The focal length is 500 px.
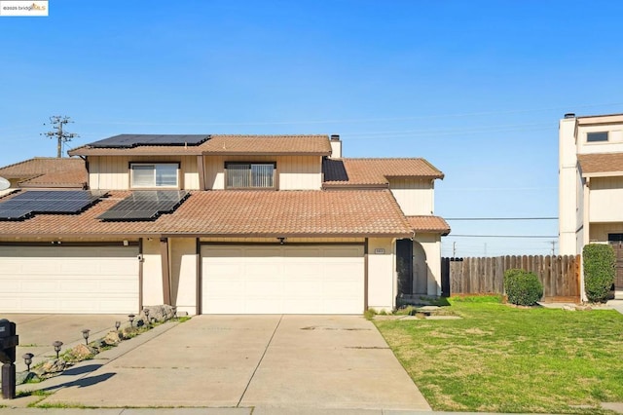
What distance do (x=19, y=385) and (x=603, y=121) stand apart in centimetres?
2470

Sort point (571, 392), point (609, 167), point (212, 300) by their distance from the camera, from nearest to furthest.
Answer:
point (571, 392), point (212, 300), point (609, 167)

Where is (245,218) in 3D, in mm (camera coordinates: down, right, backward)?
(377, -2212, -16969)

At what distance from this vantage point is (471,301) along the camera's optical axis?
2106 centimetres

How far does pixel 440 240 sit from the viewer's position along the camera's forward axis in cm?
2178

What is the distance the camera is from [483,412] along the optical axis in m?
6.54

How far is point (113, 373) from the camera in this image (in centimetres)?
864

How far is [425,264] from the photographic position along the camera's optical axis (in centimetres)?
2186

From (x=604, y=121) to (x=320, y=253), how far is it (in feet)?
52.0

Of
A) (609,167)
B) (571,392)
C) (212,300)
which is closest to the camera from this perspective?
(571,392)

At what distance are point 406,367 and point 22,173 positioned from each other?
91.3 feet

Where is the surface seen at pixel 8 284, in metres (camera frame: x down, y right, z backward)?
(2.54, -9.96, -16.56)

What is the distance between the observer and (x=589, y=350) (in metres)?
10.5

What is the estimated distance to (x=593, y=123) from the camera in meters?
23.6

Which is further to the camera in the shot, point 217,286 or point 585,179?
point 585,179

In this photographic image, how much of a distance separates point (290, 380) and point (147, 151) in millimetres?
14078

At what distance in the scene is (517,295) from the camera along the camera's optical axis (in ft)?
62.4

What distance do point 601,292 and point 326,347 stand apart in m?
13.7

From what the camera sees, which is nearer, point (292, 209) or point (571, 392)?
point (571, 392)

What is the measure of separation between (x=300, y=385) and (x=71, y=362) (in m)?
4.56

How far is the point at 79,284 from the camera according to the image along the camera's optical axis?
16484mm

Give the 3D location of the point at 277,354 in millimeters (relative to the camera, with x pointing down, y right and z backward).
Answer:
(2990, -685, -10289)

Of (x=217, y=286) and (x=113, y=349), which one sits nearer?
(x=113, y=349)
